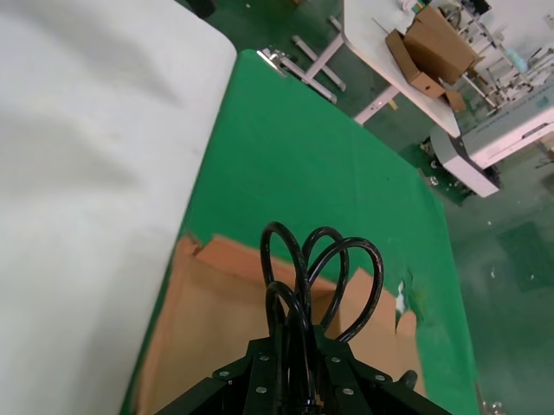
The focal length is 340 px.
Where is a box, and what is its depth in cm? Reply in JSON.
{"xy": [418, 78], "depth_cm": 115.3}
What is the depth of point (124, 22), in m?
0.490
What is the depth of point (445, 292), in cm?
68.1
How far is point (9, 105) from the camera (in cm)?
33.7
